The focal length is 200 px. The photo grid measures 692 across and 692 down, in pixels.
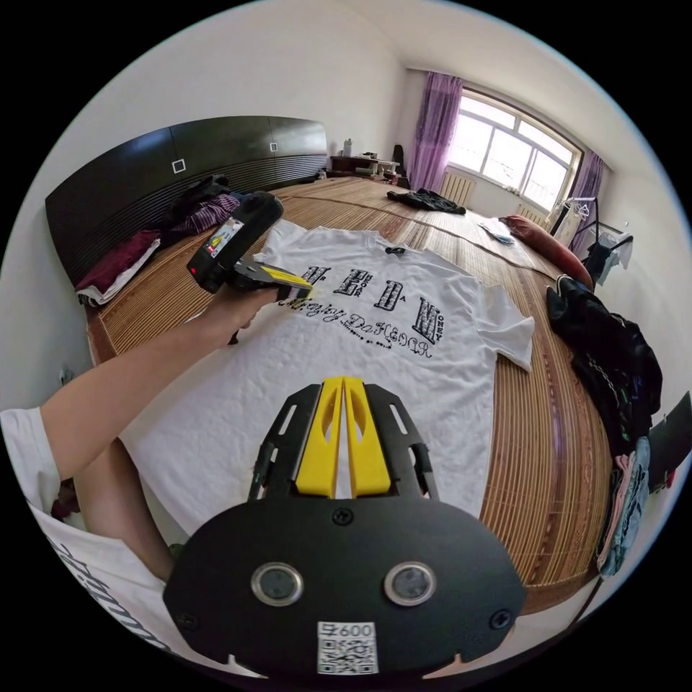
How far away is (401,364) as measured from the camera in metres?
0.285

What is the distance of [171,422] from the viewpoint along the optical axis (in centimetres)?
19.9

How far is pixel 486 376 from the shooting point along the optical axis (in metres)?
0.274

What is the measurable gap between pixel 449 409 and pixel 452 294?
27.5cm

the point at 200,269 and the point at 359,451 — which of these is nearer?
the point at 359,451

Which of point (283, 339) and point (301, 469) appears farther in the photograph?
point (283, 339)

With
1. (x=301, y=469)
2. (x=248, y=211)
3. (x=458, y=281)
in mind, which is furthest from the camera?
(x=458, y=281)

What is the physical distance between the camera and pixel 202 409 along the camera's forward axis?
0.217 meters

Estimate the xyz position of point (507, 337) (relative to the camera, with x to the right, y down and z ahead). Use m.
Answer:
(0.306, -0.033, 0.311)

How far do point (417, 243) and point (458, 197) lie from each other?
3.432 m

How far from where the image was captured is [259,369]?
0.257m

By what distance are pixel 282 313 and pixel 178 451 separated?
255 millimetres

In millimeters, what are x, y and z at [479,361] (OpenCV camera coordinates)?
(217, 10, 289)

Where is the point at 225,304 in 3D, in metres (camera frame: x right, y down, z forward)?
(-0.140, -0.059, 0.208)

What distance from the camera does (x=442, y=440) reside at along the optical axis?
0.212 m

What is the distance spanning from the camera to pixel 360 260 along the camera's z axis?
1.433 ft

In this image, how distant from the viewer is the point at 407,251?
1.570 feet

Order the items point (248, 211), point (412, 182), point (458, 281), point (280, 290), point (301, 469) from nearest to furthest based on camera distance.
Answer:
point (301, 469) → point (248, 211) → point (280, 290) → point (458, 281) → point (412, 182)

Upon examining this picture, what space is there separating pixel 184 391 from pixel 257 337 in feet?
0.438

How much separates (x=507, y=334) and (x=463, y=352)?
0.121m

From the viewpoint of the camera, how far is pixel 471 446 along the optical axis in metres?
0.212

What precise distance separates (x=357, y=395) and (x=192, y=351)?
0.208m

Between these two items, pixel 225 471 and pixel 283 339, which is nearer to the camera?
pixel 225 471
